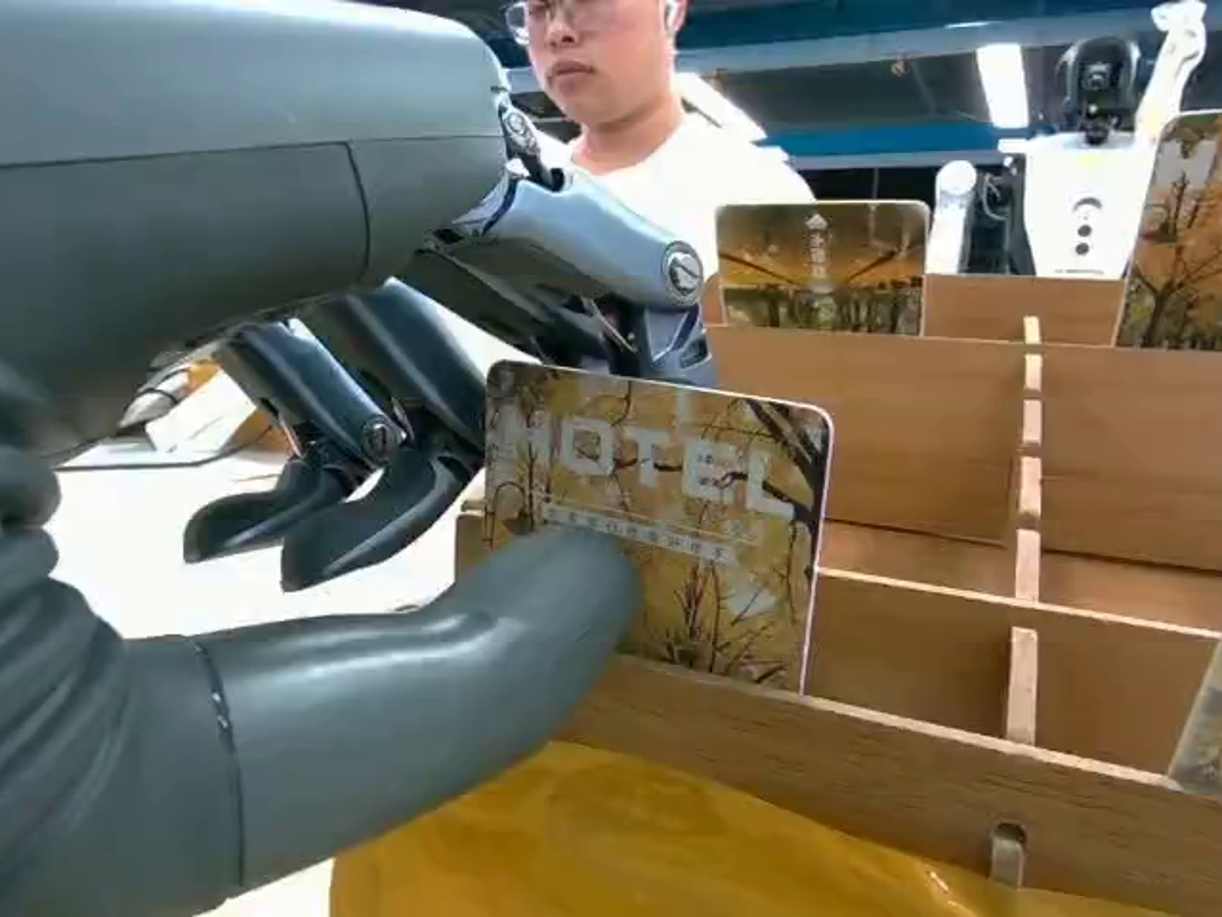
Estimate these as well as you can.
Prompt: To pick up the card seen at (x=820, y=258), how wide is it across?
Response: Close to 1.3 inches.

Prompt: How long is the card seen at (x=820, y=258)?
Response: It comes to about 2.0 inches.

